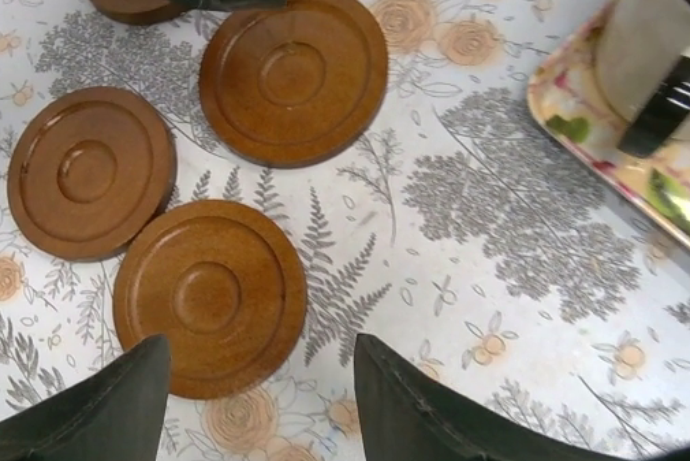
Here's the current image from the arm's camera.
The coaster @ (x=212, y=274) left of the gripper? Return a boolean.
True
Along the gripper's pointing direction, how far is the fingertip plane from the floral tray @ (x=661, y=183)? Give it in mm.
Approximately 120 mm.
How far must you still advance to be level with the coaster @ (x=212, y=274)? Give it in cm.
Approximately 11.2 cm.
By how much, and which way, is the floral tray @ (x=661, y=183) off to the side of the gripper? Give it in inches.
Right 7.6 in.
